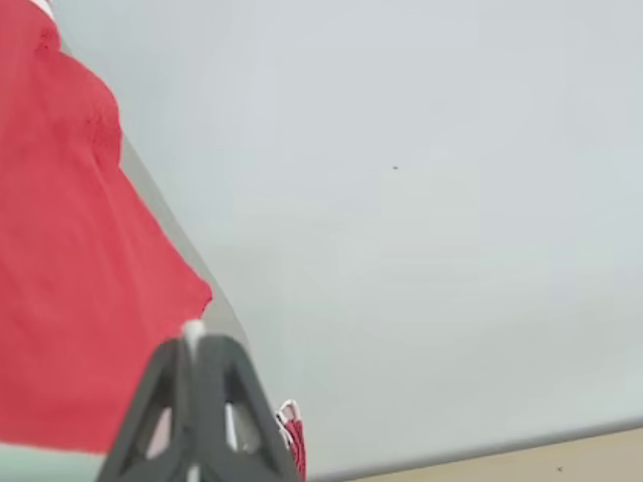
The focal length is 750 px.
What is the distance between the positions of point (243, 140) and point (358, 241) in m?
0.220

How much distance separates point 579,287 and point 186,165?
0.580 metres

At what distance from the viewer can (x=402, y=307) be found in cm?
105.4

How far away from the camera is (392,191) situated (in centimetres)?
89.0

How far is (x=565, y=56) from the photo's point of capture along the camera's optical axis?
79.3 centimetres

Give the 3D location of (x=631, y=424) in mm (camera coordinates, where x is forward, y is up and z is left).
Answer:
(1395, -329, -544)

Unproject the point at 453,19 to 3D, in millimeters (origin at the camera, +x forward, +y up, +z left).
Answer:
(740, 200, -116)

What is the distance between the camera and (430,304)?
1058 mm

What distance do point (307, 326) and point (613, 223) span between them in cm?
40.0

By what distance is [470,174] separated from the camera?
893 mm

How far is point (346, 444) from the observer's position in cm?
132.8

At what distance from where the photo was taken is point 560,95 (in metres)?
0.829

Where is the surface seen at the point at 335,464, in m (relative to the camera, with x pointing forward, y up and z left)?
(1.387, -0.419, -0.027)

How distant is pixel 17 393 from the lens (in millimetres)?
285

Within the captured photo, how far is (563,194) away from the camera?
94.0 cm
